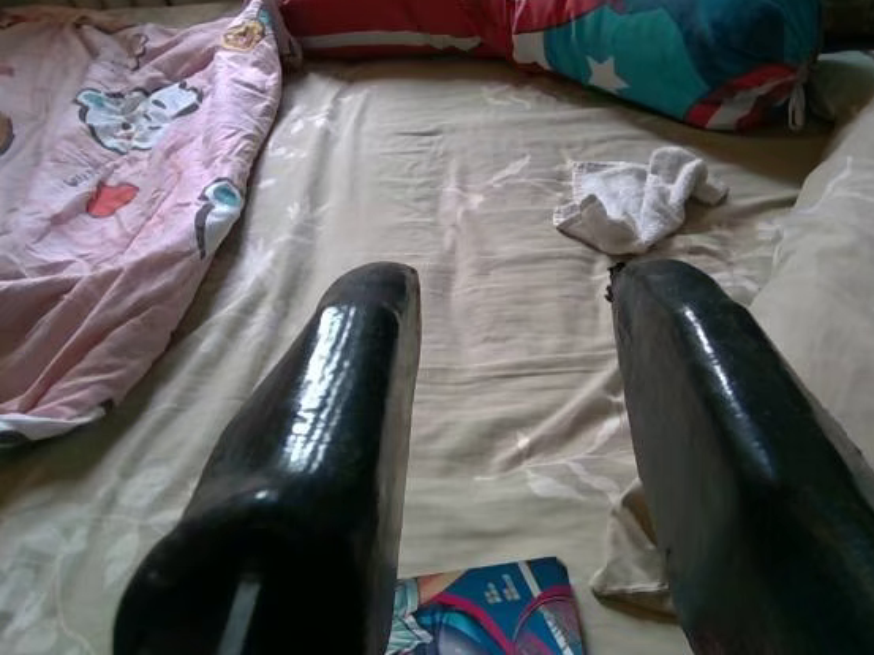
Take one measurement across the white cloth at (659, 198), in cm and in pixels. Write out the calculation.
Real size ≈ 19.8 cm
Opposite edges: (554, 216), (726, 188)
Size in the image = √((726 − 554)² + (216 − 188)²) = 174 px
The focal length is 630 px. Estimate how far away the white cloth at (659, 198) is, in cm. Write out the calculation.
Distance from the camera = focal length × real size / size in the image = 630 × 19.8 / 174 = 71.7 cm
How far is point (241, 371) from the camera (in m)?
0.544
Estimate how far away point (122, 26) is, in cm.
116.8
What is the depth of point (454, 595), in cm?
37.1
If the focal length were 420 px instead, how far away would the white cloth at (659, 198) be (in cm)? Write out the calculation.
Distance from the camera = focal length × real size / size in the image = 420 × 19.8 / 174 = 47.8 cm
